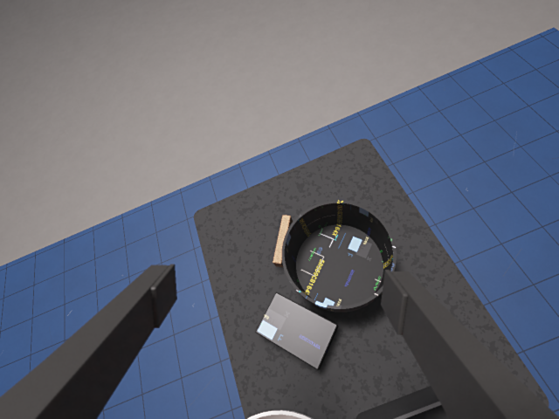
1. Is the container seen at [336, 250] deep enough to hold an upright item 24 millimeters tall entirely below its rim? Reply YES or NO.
YES.
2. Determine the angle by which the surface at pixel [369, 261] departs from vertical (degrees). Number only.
90
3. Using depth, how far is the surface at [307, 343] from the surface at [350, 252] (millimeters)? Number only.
100
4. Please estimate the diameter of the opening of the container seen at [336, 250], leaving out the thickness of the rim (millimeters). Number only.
96
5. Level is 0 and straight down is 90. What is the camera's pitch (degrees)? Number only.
62
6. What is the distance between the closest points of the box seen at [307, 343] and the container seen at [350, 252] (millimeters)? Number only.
6
